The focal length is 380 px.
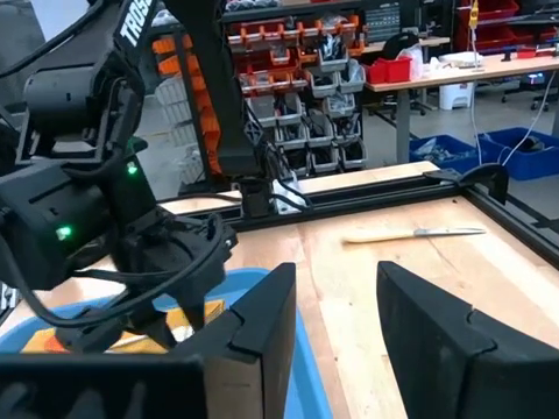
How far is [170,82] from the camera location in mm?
2466

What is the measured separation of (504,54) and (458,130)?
30.61 inches

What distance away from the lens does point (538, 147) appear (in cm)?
243.9

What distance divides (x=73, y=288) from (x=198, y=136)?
205.3 centimetres

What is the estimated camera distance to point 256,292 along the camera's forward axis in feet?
0.272

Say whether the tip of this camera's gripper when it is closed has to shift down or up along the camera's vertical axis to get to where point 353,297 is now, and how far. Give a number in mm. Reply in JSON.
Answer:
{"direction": "down", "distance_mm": 89}

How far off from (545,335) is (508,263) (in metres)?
0.125

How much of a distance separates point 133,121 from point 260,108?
1952 mm

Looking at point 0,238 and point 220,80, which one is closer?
point 0,238

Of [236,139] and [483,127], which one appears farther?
[483,127]

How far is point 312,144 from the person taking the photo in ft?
7.255

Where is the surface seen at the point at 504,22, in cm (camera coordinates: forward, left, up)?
(363.7, -225.2, 186.8)

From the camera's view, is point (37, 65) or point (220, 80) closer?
point (37, 65)

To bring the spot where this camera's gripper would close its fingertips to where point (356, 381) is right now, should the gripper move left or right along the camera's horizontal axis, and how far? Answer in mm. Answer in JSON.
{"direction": "right", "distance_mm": 58}

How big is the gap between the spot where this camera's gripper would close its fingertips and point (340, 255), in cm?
44.1

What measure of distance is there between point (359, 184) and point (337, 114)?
1500 mm

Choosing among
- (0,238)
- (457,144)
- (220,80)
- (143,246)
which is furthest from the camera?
(457,144)

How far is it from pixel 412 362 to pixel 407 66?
7.466 feet

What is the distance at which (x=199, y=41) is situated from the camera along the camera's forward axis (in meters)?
0.477

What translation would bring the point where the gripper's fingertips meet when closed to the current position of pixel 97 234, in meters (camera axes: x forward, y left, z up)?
(0.170, 0.148, 0.001)

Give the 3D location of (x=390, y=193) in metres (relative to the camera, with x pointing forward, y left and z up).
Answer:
(0.662, -0.198, 0.028)

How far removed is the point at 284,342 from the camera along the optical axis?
0.264 feet

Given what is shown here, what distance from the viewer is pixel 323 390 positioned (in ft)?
1.064

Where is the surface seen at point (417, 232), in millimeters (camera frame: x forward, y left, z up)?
(558, -208, -34)

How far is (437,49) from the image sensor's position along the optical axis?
3.735 meters

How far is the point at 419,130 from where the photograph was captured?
331.7cm

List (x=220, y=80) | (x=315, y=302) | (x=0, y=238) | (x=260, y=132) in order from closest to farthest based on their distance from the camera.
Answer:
(x=0, y=238) → (x=315, y=302) → (x=220, y=80) → (x=260, y=132)
